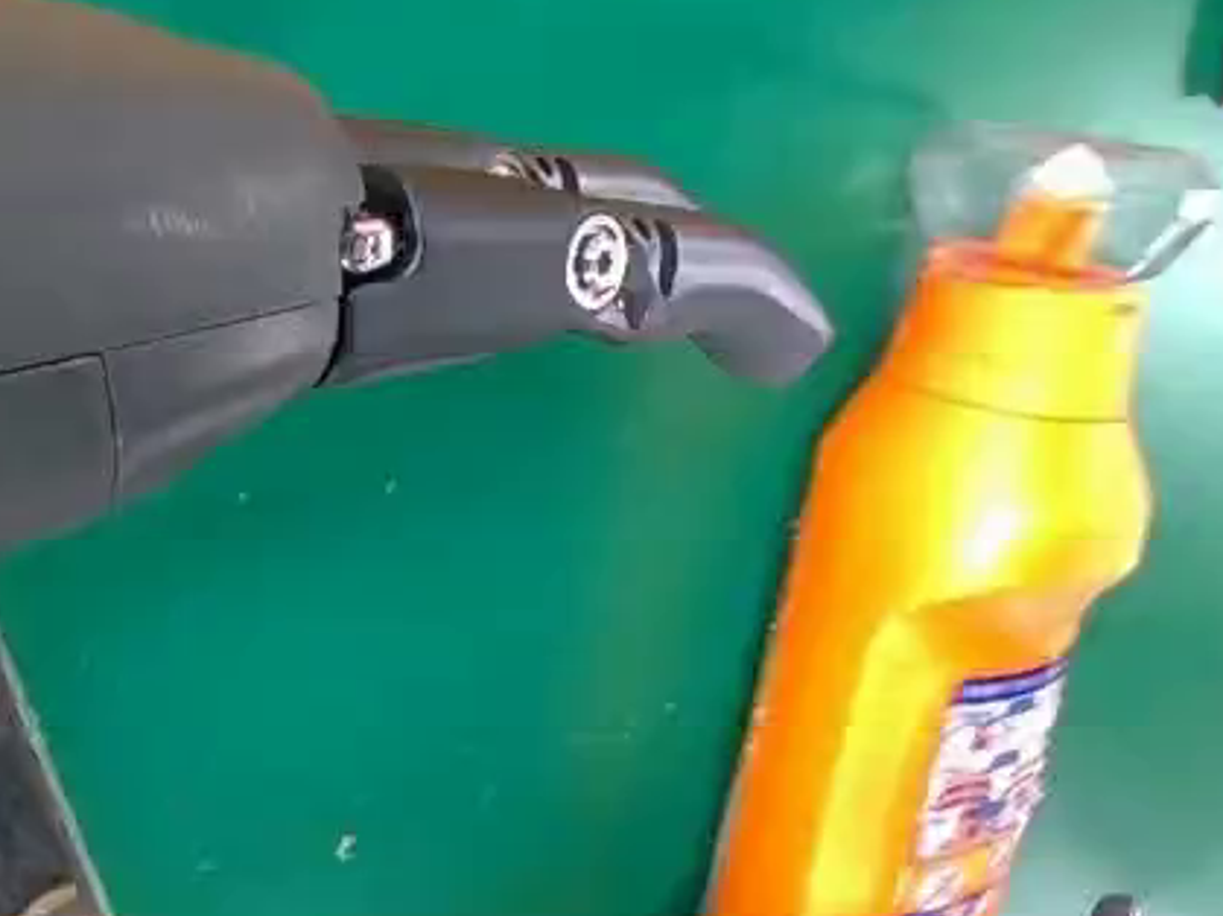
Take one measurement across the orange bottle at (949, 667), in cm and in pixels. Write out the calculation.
True span ≈ 7.0 cm
Edge pixels: (776, 621), (1058, 696)
Span in the image = √((1058 - 776)² + (696 - 621)²) = 292 px
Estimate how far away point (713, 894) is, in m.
0.355
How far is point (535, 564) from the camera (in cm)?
28.1
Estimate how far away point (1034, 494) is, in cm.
27.1
